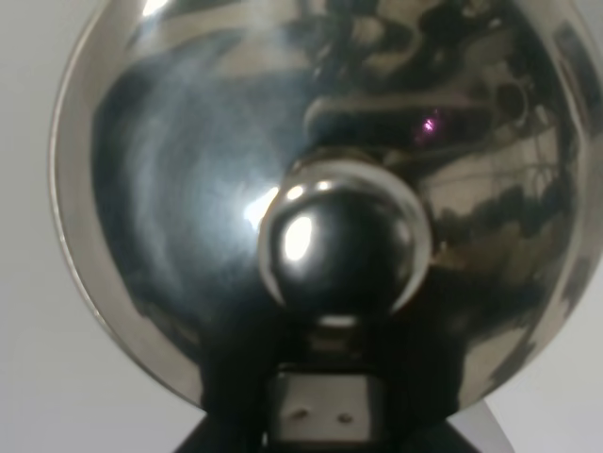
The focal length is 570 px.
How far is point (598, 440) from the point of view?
0.314 meters
